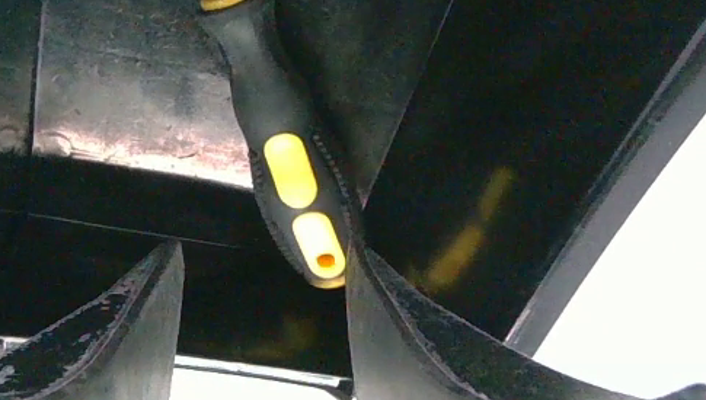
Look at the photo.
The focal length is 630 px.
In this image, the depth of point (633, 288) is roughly 24 cm.
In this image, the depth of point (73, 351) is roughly 8 cm.
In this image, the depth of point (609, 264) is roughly 23 cm.
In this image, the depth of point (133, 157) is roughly 17 cm.
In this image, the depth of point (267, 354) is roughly 17 cm.
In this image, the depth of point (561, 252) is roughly 11 cm.
